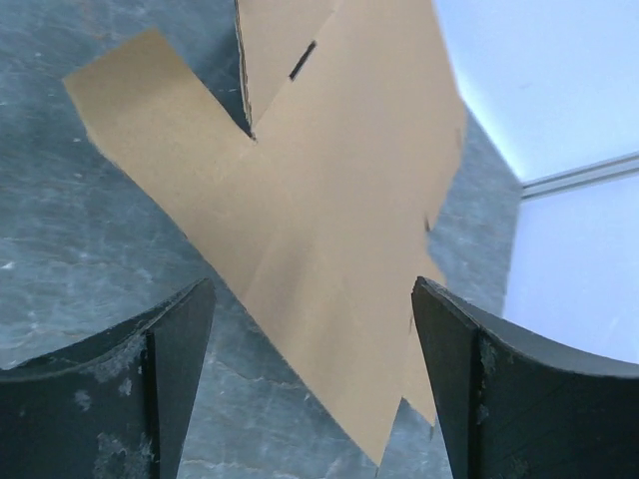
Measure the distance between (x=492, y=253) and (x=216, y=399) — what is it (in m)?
0.51

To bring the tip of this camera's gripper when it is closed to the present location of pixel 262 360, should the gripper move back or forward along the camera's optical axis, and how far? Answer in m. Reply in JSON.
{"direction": "forward", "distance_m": 0.188}

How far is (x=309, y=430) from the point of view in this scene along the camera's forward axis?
35.5 centimetres

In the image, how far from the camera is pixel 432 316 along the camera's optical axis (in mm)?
126

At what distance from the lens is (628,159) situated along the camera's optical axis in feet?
2.18

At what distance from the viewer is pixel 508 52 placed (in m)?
0.61

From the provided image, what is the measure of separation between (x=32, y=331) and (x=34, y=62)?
18.3 cm

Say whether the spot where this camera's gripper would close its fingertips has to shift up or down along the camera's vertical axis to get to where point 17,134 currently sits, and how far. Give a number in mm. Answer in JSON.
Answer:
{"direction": "up", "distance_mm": 88}

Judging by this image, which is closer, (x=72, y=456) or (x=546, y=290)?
(x=72, y=456)

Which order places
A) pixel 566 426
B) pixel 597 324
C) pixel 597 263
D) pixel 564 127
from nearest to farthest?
pixel 566 426 → pixel 597 324 → pixel 597 263 → pixel 564 127

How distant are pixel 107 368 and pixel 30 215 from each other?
23.2 cm

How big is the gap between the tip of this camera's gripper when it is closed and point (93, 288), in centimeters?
19.2

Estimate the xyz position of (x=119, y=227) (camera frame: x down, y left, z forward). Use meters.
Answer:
(-0.010, 0.145, 0.283)

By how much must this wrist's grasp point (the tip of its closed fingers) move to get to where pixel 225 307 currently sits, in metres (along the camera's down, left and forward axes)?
(0.038, 0.075, 0.175)

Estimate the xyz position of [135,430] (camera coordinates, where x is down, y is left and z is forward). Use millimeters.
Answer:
(42, 40, 85)

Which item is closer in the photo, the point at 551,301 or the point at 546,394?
the point at 546,394

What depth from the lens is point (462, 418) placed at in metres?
0.10

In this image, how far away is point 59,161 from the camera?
10.48 inches

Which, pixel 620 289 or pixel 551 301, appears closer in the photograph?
pixel 620 289

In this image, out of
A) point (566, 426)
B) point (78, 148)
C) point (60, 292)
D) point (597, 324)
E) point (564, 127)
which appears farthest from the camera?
point (564, 127)

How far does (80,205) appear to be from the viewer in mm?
270

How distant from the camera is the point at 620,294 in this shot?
0.56 m

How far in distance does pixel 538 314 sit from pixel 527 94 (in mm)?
367

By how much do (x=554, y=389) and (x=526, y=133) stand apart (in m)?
0.76

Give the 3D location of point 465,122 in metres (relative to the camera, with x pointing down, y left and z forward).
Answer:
(-0.200, -0.251, 0.658)

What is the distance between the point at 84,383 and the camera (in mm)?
67
